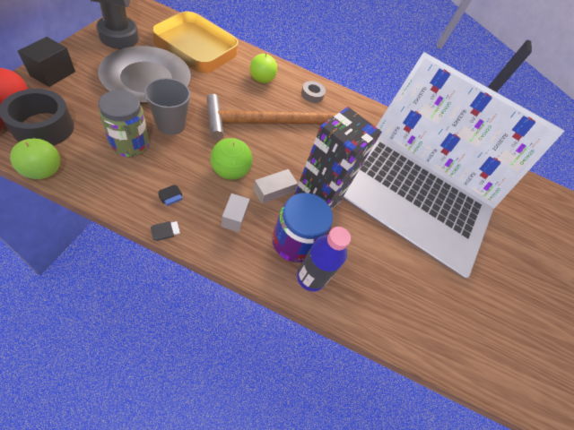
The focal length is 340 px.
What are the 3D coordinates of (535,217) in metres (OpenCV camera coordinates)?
(0.573, 0.005, 0.790)

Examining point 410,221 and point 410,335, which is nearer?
point 410,335

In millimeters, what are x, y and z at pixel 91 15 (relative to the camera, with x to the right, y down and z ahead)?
(-538, -550, 946)

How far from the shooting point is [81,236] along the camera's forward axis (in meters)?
1.346

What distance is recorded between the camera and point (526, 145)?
2.318 feet

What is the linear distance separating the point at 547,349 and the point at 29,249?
1.415m

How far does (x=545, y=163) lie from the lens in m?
2.203

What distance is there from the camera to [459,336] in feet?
1.952

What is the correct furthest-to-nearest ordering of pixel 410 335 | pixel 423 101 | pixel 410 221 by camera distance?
pixel 423 101
pixel 410 221
pixel 410 335

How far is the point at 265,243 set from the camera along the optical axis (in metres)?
0.613

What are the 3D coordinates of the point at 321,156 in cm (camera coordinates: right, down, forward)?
(5.5, -9.4, 55.0)

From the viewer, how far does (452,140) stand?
753 millimetres

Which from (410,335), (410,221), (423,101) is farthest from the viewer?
(423,101)

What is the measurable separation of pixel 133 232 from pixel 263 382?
0.861 meters

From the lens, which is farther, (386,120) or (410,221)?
(386,120)

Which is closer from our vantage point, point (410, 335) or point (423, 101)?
point (410, 335)

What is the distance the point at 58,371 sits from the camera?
110.2 cm

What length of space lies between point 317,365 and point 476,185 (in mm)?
863

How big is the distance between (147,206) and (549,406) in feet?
2.468

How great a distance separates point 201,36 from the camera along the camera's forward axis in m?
0.886

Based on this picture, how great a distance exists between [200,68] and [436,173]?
0.599 meters

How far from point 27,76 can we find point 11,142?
181 mm

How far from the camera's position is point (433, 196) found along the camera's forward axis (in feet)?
2.429
